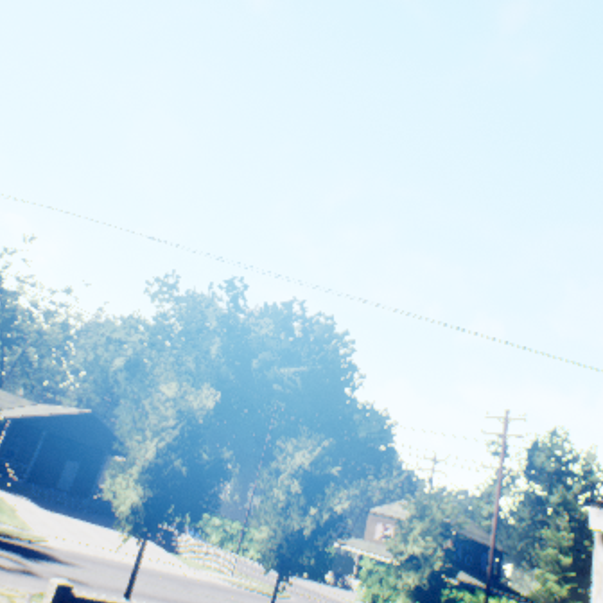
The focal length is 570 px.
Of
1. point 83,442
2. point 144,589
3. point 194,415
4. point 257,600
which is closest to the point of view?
point 194,415

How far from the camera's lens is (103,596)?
14.2 metres

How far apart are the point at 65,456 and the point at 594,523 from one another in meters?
43.6

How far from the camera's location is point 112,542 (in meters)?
32.8

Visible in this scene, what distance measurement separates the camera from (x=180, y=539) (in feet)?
134

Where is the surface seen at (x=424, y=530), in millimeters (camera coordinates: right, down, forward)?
(5478, 10533, 27822)

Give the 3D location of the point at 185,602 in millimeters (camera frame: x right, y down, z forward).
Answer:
(-4636, 11571, 22561)

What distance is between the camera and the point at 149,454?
1819cm

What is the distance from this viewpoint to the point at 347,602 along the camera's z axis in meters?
44.6

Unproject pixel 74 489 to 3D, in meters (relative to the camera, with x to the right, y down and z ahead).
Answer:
(-18.10, 14.66, 44.59)

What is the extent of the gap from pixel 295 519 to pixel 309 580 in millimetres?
38427

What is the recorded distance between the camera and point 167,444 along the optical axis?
61.4 feet

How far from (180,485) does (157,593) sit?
6808 millimetres

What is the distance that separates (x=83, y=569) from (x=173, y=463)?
24.7 ft

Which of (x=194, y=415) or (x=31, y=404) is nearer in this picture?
(x=194, y=415)

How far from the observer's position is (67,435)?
1559 inches

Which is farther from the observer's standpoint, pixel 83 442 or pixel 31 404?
pixel 31 404

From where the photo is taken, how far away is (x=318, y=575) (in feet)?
195

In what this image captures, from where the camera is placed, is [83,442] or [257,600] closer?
[257,600]

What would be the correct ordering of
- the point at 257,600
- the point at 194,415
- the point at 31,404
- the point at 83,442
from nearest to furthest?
1. the point at 194,415
2. the point at 257,600
3. the point at 83,442
4. the point at 31,404

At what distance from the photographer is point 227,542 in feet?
200

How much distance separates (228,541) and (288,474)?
139 feet

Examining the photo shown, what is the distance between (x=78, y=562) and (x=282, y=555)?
868 cm
